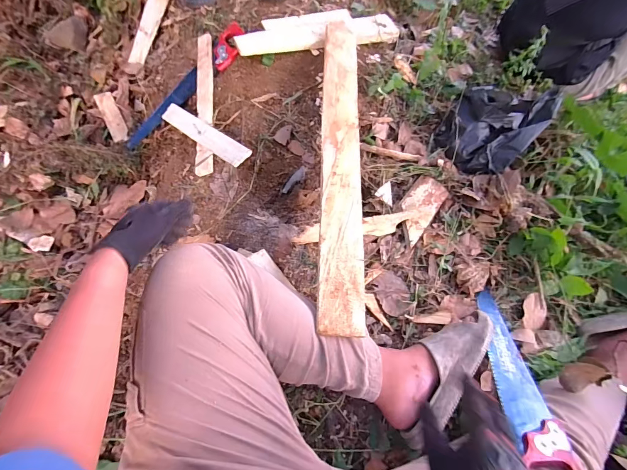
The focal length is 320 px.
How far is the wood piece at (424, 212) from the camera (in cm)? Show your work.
Edge pixels: (447, 190), (409, 245)
Actual size ≈ 16.7 cm
Apparent size = sqrt((447 - 409)^2 + (245 - 190)^2) = 67 px
Distance from the camera = focal length * actual size / apparent size = 320 * 16.7 / 67 = 79.8 cm
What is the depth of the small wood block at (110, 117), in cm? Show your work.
Edge pixels: (101, 93), (123, 141)
Actual size ≈ 17.1 cm
Apparent size = sqrt((123 - 101)^2 + (141 - 93)^2) = 53 px
Distance from the camera = focal length * actual size / apparent size = 320 * 17.1 / 53 = 103.2 cm
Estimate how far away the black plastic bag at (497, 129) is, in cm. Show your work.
Edge pixels: (435, 146), (561, 92)
Actual size ≈ 37.0 cm
Apparent size = sqrt((561 - 435)^2 + (146 - 92)^2) = 137 px
Distance from the camera = focal length * actual size / apparent size = 320 * 37.0 / 137 = 86.4 cm
